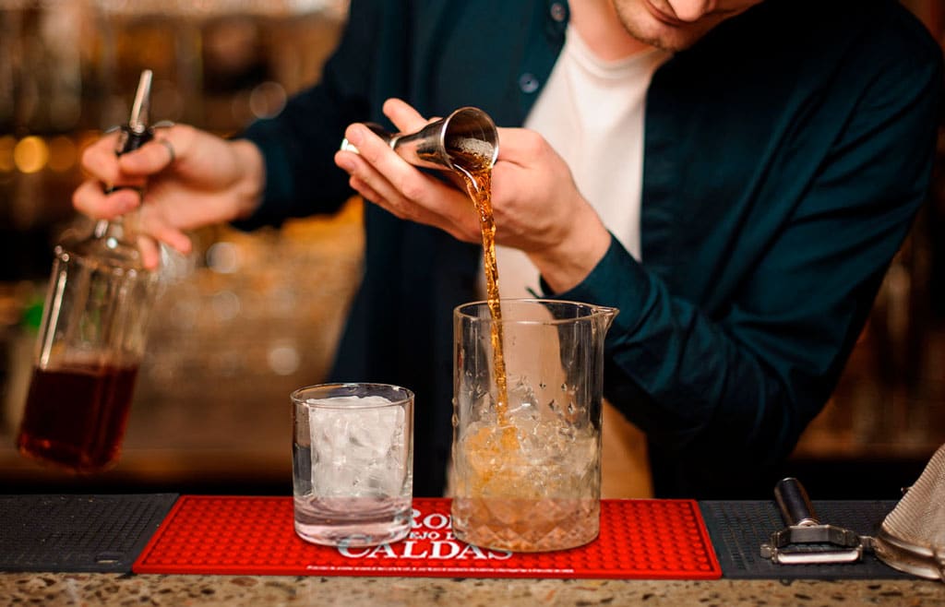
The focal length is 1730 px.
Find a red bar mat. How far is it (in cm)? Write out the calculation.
Position in the image: (425, 548)
Opposite edges: (151, 542), (713, 553)
Span in the image = sqrt((713 - 151)^2 + (553 - 542)^2) = 562 px
True span: about 35.5 cm
Distance from the camera = focal length * true span / span in the image = 1730 * 35.5 / 562 = 109.3 cm
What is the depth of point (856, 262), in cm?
140.7
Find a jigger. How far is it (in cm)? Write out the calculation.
Position in the image: (443, 139)
Opposite edges: (341, 148), (498, 136)
Span in the image = sqrt((498 - 341)^2 + (148 - 136)^2) = 157 px
True span: about 10.3 cm
Distance from the camera = focal length * true span / span in the image = 1730 * 10.3 / 157 = 113.5 cm
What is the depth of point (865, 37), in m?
1.447
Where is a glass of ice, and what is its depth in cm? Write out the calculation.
Position in the image: (352, 462)
Opposite edges: (352, 545), (353, 383)
Span in the image = sqrt((353 - 352)^2 + (545 - 383)^2) = 162 px
True span: about 10.1 cm
Distance from the camera = focal length * true span / span in the image = 1730 * 10.1 / 162 = 107.9 cm
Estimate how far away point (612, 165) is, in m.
1.496
